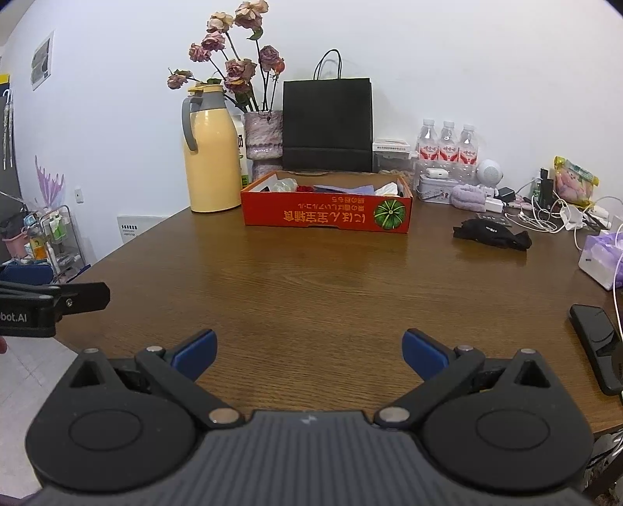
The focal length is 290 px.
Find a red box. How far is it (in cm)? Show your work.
Pixel: (373, 213)
Opposite edges: (241, 195), (411, 204)
Size in the image = √((411 - 241)² + (204 - 195)²) = 170 px
Physical size ≈ 31.1 cm
Depth = focal length · physical size / size in the image = 290 · 31.1 / 170 = 53.1 cm
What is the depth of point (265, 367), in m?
0.25
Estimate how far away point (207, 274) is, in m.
0.40
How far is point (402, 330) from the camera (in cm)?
28.5
